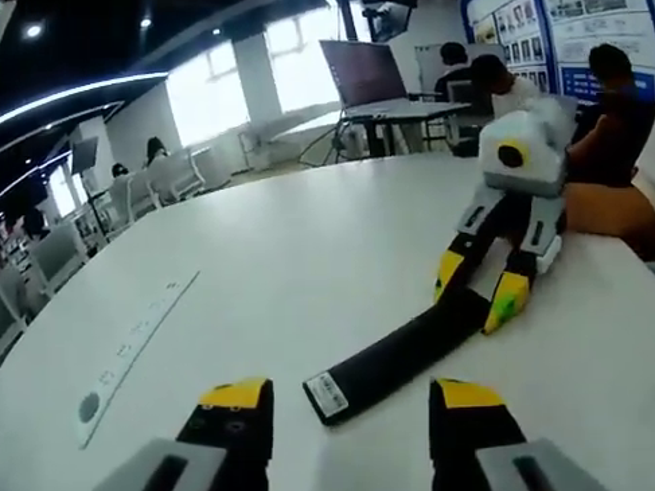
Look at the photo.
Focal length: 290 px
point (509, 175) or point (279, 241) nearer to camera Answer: Point (509, 175).
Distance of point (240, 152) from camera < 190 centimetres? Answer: No.
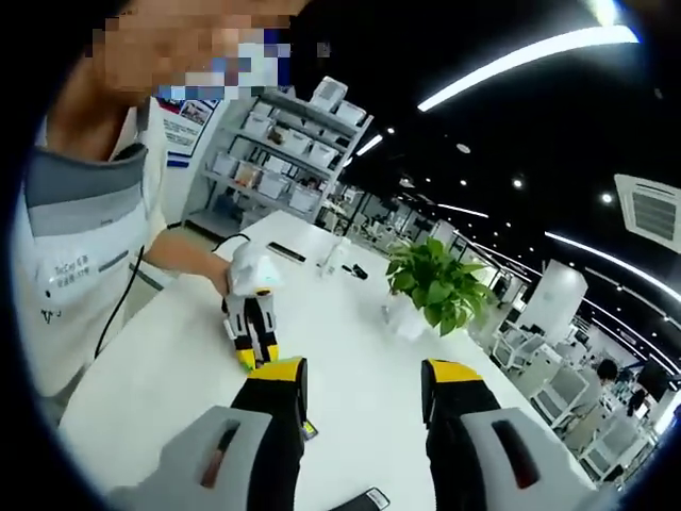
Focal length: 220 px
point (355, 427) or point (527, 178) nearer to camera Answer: Point (355, 427).
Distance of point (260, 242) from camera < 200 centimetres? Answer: Yes.
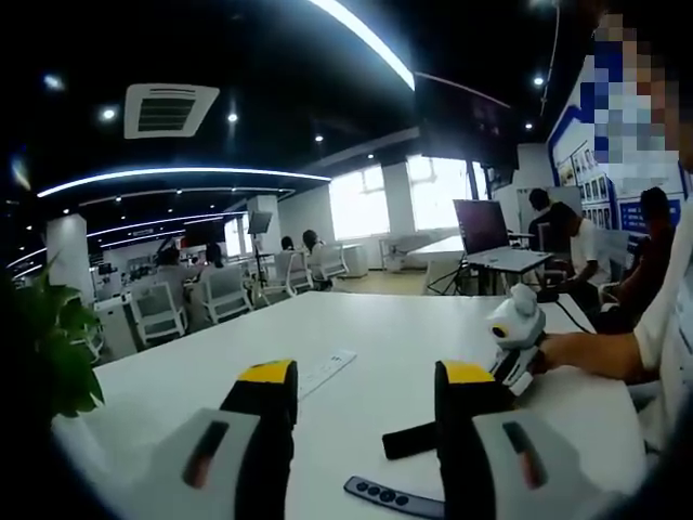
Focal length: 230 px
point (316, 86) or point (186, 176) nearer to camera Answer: Point (316, 86).
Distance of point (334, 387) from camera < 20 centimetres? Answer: No.
